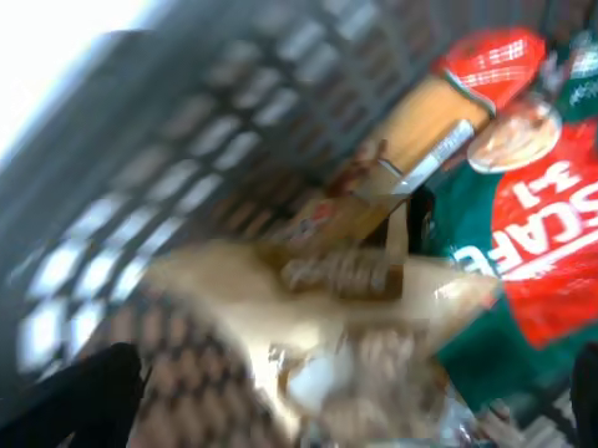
Q1. Which one is farther, camera-wise: the beige packet @ (330,299) or the container wall @ (181,162)?
A1. the container wall

Q2. The Nescafe packet @ (567,237) is how far from the camera? Give it in m.
A2. approximately 0.218 m

Q3. Nearer to camera: point (24,320), or the tan packet @ (431,137)?
A3. point (24,320)

Q4. How far into the scene is point (290,59), counting from the camera? Give it in m.
A4. approximately 0.245 m

Q5. Quick check: how far is the Nescafe packet @ (567,237) from the tan packet @ (431,137)? Give it in m.
A5. approximately 0.110 m

Q6. Less than 0.1 m from the camera: is that where point (181,102) is? Write 1 for yes and 0 for no.
A6. 0

Q7. What distance separates point (224,112) from the camera? Give it in m.
A7. approximately 0.247 m

